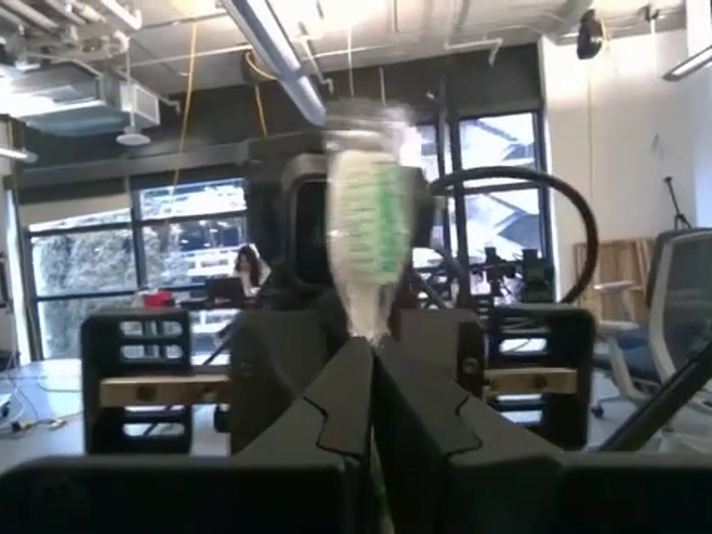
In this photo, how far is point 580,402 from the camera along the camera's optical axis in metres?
0.19

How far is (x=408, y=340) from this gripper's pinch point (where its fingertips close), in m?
0.06

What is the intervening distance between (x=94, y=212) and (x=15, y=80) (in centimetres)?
143.6

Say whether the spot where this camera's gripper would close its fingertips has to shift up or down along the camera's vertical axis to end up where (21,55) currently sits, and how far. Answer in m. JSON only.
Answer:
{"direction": "up", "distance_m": 1.556}

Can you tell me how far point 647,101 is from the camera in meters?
4.13

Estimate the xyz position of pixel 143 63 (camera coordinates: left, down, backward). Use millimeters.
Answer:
(1842, -1762, -4041)

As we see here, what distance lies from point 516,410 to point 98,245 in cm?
534.9

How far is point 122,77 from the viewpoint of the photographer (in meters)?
4.13

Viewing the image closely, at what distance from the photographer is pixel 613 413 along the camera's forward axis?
2869 millimetres

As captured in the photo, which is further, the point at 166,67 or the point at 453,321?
the point at 166,67

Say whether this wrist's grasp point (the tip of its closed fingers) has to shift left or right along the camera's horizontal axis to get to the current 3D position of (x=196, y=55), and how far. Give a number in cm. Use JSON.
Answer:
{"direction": "left", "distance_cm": 137.5}

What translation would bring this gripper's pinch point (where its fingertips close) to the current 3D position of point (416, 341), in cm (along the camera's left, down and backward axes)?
(-1.6, 0.5, -5.4)

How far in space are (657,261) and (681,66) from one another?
289.5cm

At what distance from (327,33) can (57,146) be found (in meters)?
3.04

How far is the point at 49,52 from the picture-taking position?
11.256 feet

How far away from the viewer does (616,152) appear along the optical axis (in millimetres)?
4179

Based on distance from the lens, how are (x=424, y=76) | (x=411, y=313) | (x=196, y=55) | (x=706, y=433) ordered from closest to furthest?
(x=411, y=313)
(x=706, y=433)
(x=196, y=55)
(x=424, y=76)

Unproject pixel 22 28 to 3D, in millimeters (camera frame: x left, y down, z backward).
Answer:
(2401, -1717, -3308)

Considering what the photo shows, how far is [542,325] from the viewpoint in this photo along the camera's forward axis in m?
0.20

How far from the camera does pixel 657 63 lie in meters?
4.11

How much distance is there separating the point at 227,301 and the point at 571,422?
3.76 metres

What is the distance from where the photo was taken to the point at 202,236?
4674 millimetres

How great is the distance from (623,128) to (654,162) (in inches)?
14.97

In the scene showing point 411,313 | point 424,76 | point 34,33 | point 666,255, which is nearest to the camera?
point 411,313

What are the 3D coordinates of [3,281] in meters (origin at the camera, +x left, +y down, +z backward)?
(2.990, 0.120, -3.874)

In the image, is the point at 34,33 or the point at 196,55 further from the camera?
the point at 196,55

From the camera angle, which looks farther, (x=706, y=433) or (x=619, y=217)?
(x=619, y=217)
